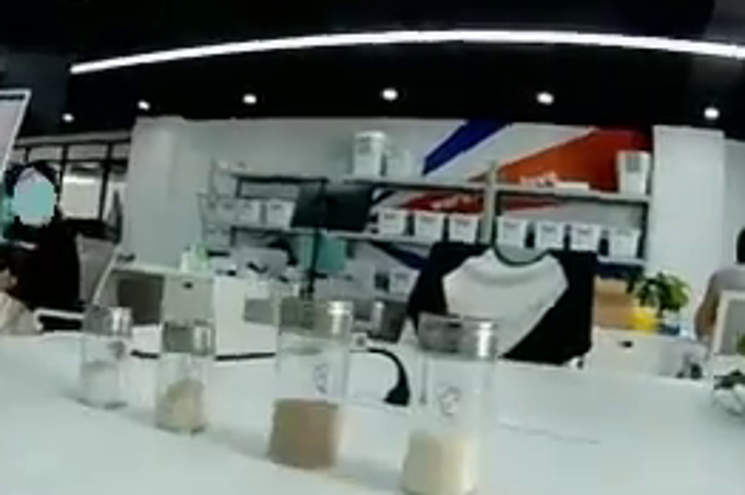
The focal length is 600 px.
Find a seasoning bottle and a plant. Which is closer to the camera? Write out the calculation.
Seasoning bottle: pixel (456, 382), depth ≈ 36.5 cm
Plant: pixel (663, 291), depth ≈ 283.1 cm
Depths: 36.5 < 283.1
Closer to the camera: seasoning bottle
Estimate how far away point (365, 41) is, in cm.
395.7
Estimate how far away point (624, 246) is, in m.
4.581
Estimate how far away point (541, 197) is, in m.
4.984
